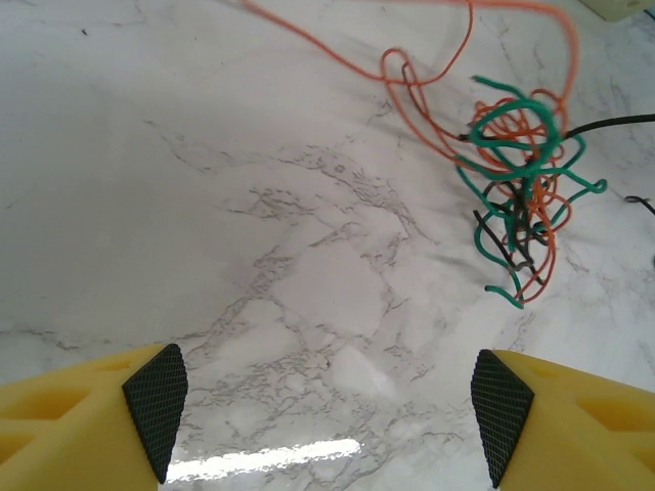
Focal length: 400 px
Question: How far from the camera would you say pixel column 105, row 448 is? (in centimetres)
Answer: 6.6 centimetres

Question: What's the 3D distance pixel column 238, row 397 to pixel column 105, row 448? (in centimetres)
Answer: 10.1 centimetres

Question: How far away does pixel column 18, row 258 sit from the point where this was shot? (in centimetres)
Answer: 13.0 centimetres

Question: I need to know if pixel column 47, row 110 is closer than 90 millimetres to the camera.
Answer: nope

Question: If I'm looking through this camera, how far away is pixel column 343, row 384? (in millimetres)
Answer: 186 millimetres

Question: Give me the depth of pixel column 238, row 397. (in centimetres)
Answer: 16.2 centimetres

